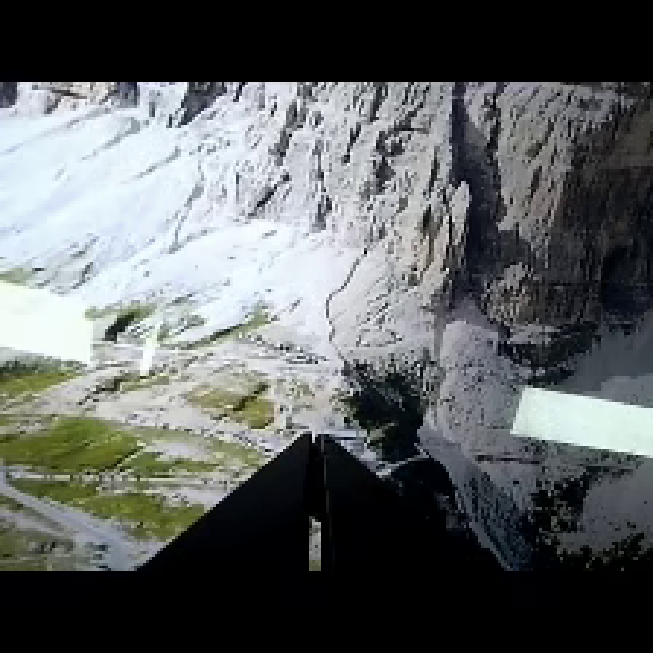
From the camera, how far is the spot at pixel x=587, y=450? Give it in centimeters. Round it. Approximately 49 centimeters
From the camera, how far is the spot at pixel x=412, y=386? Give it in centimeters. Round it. Approximately 45 centimeters
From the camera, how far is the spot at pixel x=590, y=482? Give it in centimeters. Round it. Approximately 49 centimeters
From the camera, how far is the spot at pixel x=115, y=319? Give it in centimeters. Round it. Approximately 39 centimeters
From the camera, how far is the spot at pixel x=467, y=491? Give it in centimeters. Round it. Approximately 47 centimeters
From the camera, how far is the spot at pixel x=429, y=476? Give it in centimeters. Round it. Approximately 46 centimeters
